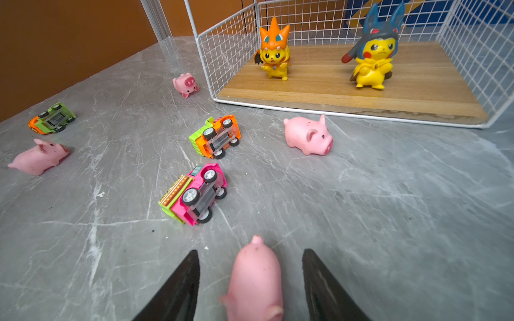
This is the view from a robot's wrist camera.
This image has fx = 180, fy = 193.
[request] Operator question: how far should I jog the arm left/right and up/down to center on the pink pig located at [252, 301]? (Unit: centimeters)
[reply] Right: 0.2 centimetres / down: 1.8 centimetres
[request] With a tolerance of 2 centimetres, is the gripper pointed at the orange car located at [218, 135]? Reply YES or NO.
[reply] NO
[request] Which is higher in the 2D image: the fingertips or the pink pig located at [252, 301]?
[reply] The fingertips
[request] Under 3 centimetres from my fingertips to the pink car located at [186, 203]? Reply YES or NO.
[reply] NO
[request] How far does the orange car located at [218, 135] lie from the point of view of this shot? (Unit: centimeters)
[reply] Approximately 18.8 centimetres
